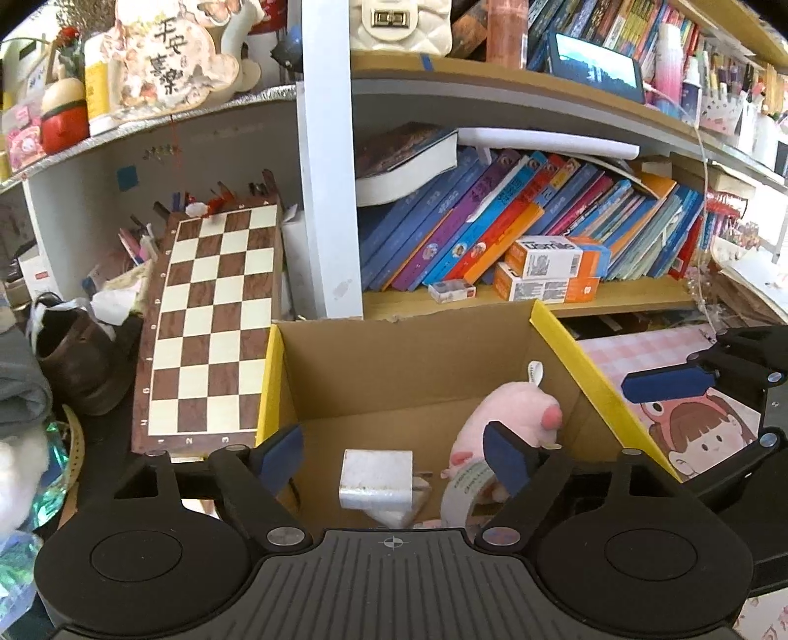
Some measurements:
Question: What would you say the width of the white charger plug is? Use a full sentence.
Answer: For the white charger plug, the width is 49 millimetres.

Question: Distance of the cardboard box located at (581,365) relative to the white charger plug located at (377,475)? Use a full sentence.
Answer: From the white charger plug to the cardboard box it is 172 millimetres.

Question: In the actual world, the brown shoe located at (79,360) is how far from the chessboard located at (212,325)? Use a full sentence.
Answer: The brown shoe and the chessboard sit about 140 millimetres from each other.

